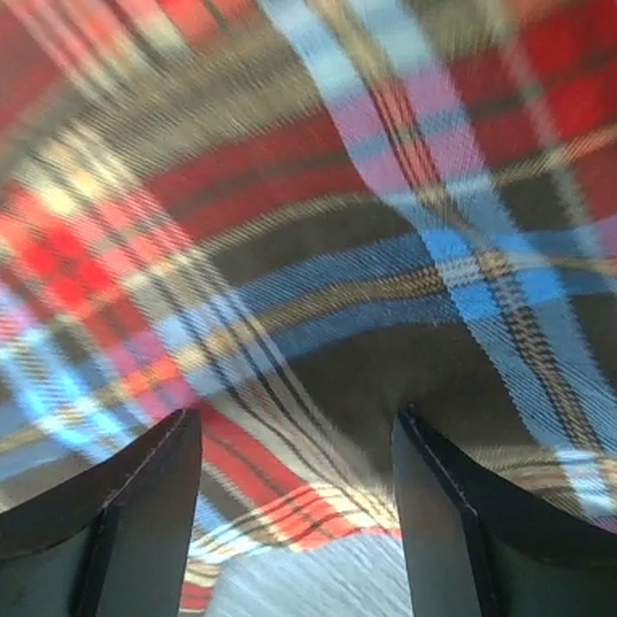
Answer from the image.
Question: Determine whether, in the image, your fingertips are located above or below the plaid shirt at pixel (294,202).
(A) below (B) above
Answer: A

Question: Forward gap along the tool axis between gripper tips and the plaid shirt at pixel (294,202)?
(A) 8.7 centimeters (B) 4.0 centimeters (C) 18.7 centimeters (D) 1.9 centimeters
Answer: D

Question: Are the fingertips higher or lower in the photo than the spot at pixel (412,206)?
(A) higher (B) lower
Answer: B

